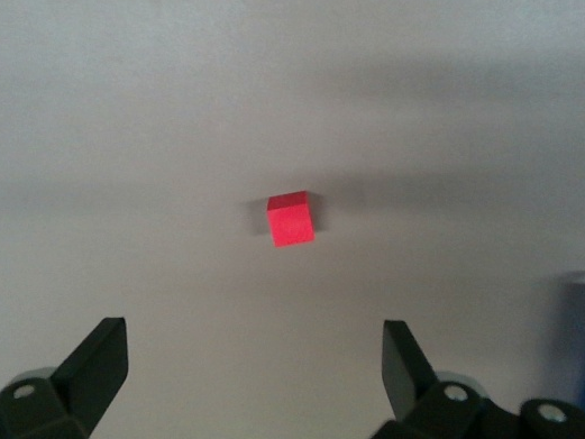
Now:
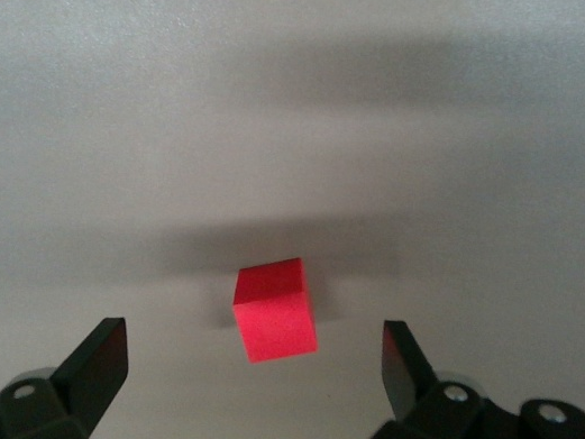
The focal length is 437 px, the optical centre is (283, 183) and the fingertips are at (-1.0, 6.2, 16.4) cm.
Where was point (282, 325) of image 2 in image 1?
[297, 224]
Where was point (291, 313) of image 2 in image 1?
[303, 218]
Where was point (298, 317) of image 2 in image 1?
[306, 220]
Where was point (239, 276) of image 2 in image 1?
[273, 199]
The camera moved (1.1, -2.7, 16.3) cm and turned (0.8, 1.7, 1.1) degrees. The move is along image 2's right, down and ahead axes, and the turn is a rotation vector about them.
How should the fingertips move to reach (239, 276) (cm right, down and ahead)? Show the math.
Same point in image 1: (273, 199)
Lens distortion: small
Without the rotation = (273, 199) rotated by (-0.8, -1.7, -1.1) degrees = (260, 205)
Parallax in y = 205 - 276 = -71 px
Pixels from centre = 205 - 183 = 22 px
Depth = (focal length * move down - pixels from centre * move ahead) / parallax = (437 * (-2.7) - 22 * 16.3) / (-71) = (-1179.9 - 358.6) / (-71) = -1538.5 / (-71) = 21.7 cm
Right of the camera = (x - centre x) * depth / focal length = (239 - 283) * 21.7 / 437 = -2.2 cm
Down from the camera = (y - centre y) * depth / focal length = (276 - 183) * 21.7 / 437 = 4.6 cm
From the fingertips = (right, down, depth) - fingertips = (-2.2, 4.6, 21.7) - (-1.0, 6.2, 16.4) = (-1.2, -1.6, 5.3) cm
Would closing now pinch that exact spot? no
